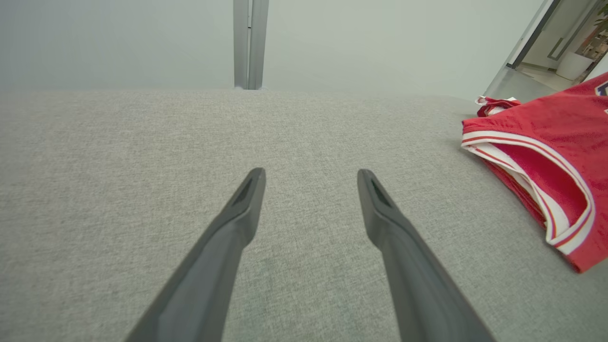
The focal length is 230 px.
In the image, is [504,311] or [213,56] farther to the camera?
[213,56]

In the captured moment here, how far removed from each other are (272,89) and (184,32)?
254 mm

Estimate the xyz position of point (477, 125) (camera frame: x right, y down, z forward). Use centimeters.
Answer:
(22.1, -4.8, 28.8)

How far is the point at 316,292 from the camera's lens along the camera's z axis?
13.8 centimetres

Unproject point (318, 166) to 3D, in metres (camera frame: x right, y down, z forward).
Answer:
(0.014, 0.003, 0.223)

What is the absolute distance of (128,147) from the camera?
198mm

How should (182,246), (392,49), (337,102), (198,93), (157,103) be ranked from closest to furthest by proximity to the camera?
(182,246)
(157,103)
(198,93)
(337,102)
(392,49)

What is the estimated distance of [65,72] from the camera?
481mm

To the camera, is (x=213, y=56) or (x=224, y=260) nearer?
(x=224, y=260)

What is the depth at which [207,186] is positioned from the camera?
180 millimetres

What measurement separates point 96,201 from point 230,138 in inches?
4.60

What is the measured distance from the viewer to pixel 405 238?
0.228ft

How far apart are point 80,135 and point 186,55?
0.424m

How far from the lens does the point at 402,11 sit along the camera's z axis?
648 mm

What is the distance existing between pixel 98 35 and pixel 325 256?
2.074 feet

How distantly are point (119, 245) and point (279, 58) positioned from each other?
1.949 ft

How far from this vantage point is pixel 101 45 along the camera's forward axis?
0.475 m

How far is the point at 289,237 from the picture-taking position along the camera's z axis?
6.33 inches

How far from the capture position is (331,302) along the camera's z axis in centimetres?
13.6

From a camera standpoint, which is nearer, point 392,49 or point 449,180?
point 449,180

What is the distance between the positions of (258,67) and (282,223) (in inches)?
21.90

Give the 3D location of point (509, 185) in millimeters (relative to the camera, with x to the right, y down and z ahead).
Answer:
(240, 26, 260)

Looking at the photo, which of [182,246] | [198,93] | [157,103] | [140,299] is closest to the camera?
[140,299]
